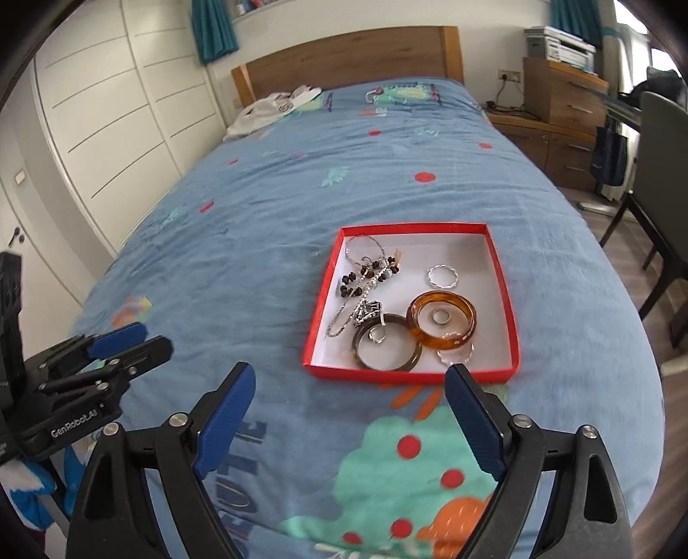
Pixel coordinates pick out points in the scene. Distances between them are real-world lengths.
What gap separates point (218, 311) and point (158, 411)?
18.1 centimetres

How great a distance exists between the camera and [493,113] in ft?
3.638

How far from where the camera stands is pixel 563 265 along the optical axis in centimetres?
28.3

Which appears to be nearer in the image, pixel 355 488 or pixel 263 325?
pixel 355 488

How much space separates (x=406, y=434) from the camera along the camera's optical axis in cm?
21.1

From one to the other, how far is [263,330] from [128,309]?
39.4cm

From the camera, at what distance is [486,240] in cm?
30.7

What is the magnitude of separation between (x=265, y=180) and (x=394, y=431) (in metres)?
0.659

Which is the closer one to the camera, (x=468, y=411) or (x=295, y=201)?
(x=468, y=411)

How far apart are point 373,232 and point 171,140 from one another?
170.4cm

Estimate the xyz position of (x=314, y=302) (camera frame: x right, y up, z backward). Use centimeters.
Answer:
(-4.4, -1.1, -32.6)

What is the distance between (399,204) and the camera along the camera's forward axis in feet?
1.440

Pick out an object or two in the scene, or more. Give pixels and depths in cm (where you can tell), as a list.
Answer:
- dark bangle (369, 363)
- tangled bead-and-chain necklace (366, 275)
- amber bangle (466, 331)
- bed (267, 224): 47.5 cm
- red box (503, 301): 25.1 cm
- silver ring (443, 275)

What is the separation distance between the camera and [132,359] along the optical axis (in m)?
0.118

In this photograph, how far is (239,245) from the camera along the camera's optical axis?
0.452 metres

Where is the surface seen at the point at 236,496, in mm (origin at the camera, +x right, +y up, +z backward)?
(-122, -217, -203)

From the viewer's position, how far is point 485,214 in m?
0.379
